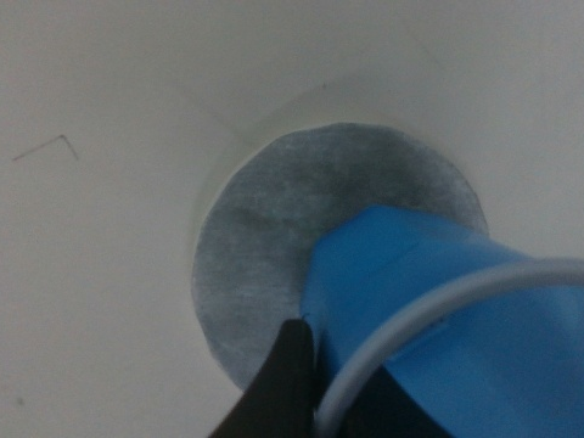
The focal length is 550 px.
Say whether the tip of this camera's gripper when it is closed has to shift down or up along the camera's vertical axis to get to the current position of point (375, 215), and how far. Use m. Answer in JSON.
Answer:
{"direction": "up", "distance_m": 0.030}

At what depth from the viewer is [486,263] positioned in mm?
179

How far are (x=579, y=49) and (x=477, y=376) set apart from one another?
0.111m

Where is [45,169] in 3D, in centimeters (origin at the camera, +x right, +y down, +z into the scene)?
(-6.9, -1.4, 15.8)

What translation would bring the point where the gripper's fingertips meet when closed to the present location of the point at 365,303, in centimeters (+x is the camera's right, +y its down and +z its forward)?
(1.6, -0.3, 5.1)

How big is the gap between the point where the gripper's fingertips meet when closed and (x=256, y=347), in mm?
58

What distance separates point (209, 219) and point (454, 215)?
7.8cm

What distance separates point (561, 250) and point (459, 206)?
0.041m

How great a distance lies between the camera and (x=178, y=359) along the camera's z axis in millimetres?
172

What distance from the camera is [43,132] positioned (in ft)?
0.513

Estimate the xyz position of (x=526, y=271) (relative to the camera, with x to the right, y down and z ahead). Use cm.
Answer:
(7.8, 1.8, 18.2)

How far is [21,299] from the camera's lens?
16.3cm

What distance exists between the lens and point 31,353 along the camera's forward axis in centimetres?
16.6

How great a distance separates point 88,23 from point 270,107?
0.055 meters

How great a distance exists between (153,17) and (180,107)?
0.083 ft

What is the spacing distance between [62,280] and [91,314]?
0.013 metres

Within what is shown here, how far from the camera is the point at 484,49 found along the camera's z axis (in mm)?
171

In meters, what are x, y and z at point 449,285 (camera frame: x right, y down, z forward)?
(0.050, 0.021, 0.173)

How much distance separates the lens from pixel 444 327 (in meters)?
0.180

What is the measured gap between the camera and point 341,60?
0.542 ft

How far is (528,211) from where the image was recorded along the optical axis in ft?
0.593

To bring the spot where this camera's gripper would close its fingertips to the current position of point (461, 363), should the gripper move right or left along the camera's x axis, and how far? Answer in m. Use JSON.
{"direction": "right", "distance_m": 0.049}
